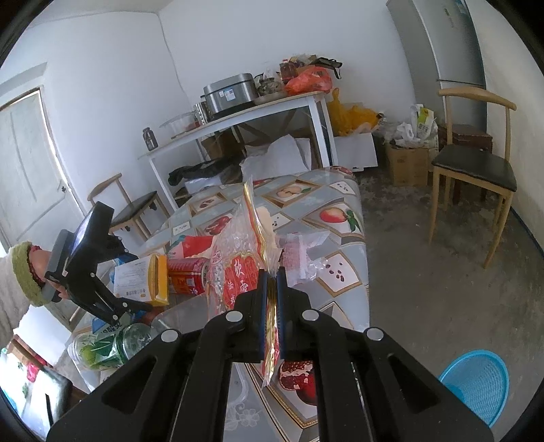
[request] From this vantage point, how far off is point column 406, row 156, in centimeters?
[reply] About 112.4 centimeters.
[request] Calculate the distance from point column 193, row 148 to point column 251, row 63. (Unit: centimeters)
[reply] About 114.7 centimeters.
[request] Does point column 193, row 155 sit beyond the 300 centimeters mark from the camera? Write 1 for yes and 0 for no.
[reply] 0
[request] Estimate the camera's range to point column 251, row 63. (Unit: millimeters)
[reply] About 1724 millimeters.
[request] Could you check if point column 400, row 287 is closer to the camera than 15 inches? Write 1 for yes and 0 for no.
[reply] 0
